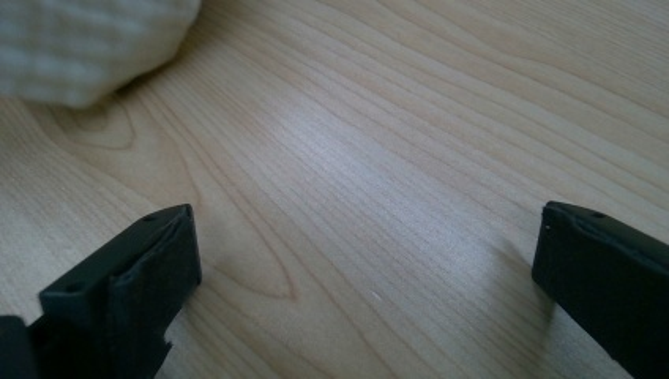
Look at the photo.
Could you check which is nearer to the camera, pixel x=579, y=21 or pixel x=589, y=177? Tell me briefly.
Of pixel x=579, y=21 and pixel x=589, y=177, the camera is closer to pixel x=589, y=177.
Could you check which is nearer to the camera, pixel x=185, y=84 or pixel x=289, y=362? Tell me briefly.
Of pixel x=185, y=84 and pixel x=289, y=362, the camera is closer to pixel x=289, y=362.
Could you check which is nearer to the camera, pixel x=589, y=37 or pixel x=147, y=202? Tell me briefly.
Of pixel x=589, y=37 and pixel x=147, y=202, the camera is closer to pixel x=147, y=202.
